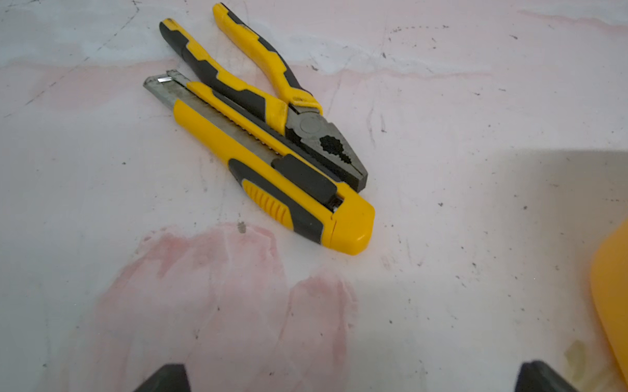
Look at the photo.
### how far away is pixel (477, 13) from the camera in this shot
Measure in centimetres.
30.4 centimetres

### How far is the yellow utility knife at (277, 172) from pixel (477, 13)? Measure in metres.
0.258 metres

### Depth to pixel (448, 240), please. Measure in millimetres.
179 millimetres

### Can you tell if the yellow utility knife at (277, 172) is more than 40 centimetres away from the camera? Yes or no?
No

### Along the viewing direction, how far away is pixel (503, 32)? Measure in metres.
0.288 metres

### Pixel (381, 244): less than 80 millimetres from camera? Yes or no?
No

